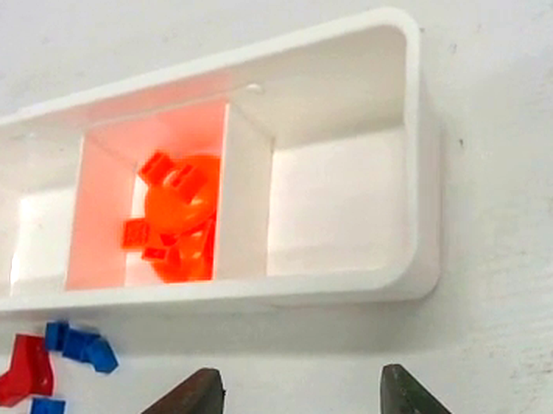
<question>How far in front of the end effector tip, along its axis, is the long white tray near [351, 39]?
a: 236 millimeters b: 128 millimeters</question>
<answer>b</answer>
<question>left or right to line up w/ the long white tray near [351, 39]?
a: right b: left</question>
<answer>a</answer>
